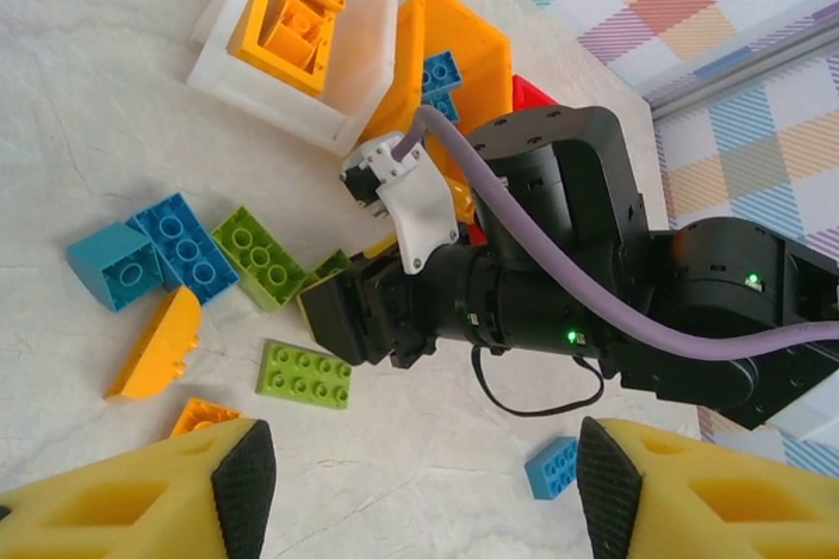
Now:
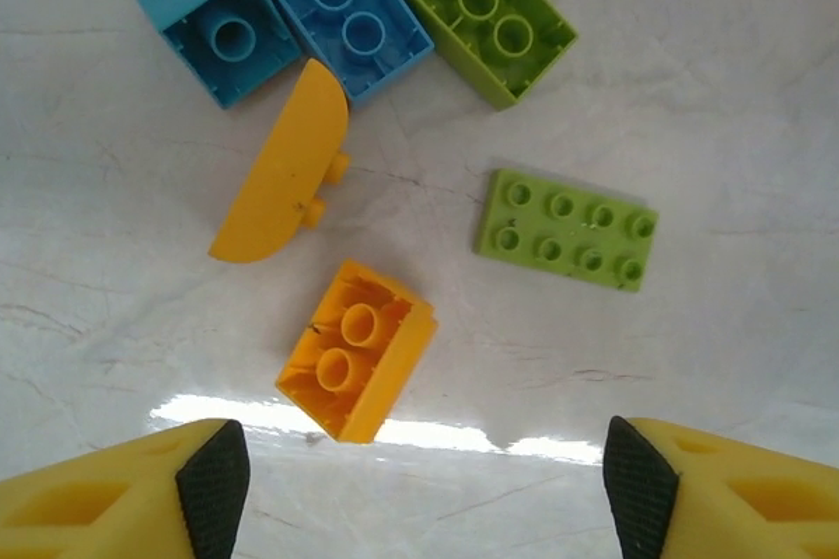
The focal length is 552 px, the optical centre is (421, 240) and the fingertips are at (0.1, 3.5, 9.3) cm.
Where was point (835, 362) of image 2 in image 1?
[446, 441]
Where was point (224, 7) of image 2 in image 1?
[131, 258]
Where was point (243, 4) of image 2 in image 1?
[140, 257]
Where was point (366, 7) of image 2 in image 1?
[203, 260]
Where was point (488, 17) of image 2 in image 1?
[264, 266]
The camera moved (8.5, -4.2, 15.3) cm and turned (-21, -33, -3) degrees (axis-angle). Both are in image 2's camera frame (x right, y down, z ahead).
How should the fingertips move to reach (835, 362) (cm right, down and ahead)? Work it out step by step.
Match in image 1: (446, 441)
Lens distortion: small
Corrected for the turn = (446, 441) rotated by (21, 33, 3) degrees = (796, 254)
Parallax in y = 254 - 362 = -108 px
Pixels from centre = 254 - 240 = 14 px
Depth = (focal length * move down - pixels from centre * move ahead) / parallax = (552 * (-4.2) - 14 * 15.3) / (-108) = (-2318.4 - 214.2) / (-108) = -2532.6 / (-108) = 23.4 cm
Right of the camera: about 17.8 cm
Down from the camera: about 5.3 cm
From the fingertips = (right, down, depth) - fingertips = (17.8, 5.3, 23.4) - (0.1, 3.5, 9.3) = (17.7, 1.8, 14.1) cm
Would the fingertips close on that exact spot? no
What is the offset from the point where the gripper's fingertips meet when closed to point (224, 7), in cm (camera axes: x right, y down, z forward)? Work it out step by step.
Match in image 1: (131, 258)
Lens distortion: small
Corrected for the turn = (131, 258) rotated by (21, 33, 3) degrees = (474, 46)
Parallax in x = 474 - 224 = 250 px
Pixels from centre = 474 - 421 = 53 px
Depth = (focal length * move right - pixels from centre * move ahead) / parallax = (552 * 8.5 - 53 * 15.3) / 250 = (4692 - 810.9) / 250 = 3881.1 / 250 = 15.5 cm
Right of the camera = (x - centre x) * depth / focal length = (224 - 421) * 15.5 / 552 = -5.5 cm
Down from the camera = (y - centre y) * depth / focal length = (7 - 240) * 15.5 / 552 = -6.5 cm
From the fingertips = (right, down, depth) - fingertips = (-5.5, -6.5, 15.5) - (0.1, 3.5, 9.3) = (-5.6, -10.0, 6.2) cm
Would the fingertips close on that exact spot? no
